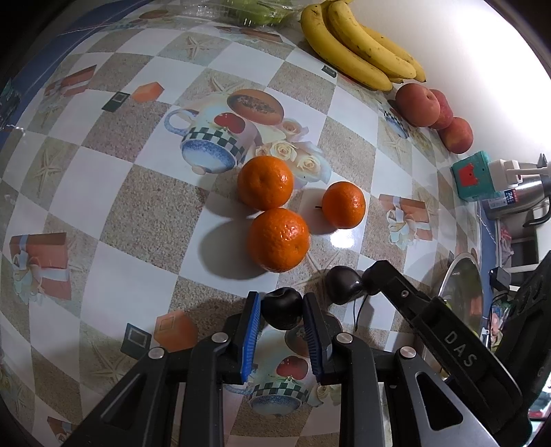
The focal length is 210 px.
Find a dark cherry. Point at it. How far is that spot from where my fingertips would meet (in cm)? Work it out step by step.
Where the fingertips would meet: pixel (278, 297), depth ≈ 13.1 cm
Dark cherry: pixel (282, 306), depth ≈ 11.8 cm
Ahead = object depth - fingertip depth = 11.8 - 13.1 = -1.3 cm
Right of the fingertips ≈ 0.2 cm
Down from the fingertips ≈ 0.3 cm
Total distance = √(ahead² + right² + down²) = √((-1.3)² + 0.2² + 0.3²) = 1.3 cm
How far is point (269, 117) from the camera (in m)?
0.16
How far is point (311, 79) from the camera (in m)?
0.18
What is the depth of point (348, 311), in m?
0.17
